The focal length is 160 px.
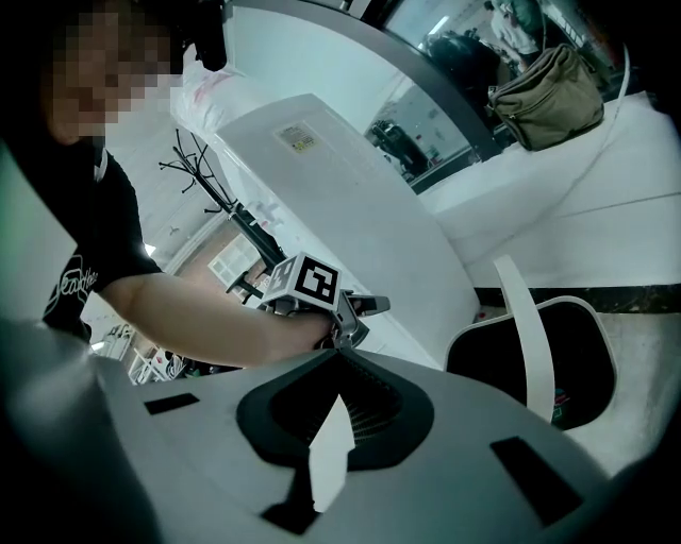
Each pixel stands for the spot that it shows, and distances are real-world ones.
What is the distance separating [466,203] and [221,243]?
13.314 ft

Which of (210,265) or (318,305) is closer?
(318,305)

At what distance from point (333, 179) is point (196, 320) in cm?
30.7

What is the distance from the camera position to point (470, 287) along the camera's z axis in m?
0.428

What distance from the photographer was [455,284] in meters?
0.396

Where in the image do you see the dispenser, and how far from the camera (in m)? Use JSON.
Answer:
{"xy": [342, 202], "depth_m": 0.287}

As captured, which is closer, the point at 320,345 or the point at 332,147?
the point at 320,345

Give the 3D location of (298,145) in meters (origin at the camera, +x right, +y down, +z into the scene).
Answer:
(-0.078, -0.245, 0.262)

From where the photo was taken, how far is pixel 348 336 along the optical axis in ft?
0.682

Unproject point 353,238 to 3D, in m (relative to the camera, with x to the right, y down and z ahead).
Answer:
(0.028, -0.058, 0.291)

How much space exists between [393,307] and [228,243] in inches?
153.01

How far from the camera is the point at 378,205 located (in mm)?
316

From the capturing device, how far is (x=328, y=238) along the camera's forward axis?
0.898ft

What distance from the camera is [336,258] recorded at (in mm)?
278

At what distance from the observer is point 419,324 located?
1.110ft

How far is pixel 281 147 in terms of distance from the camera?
0.821ft

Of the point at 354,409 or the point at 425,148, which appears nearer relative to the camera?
the point at 354,409

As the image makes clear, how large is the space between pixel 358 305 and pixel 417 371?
0.166 metres
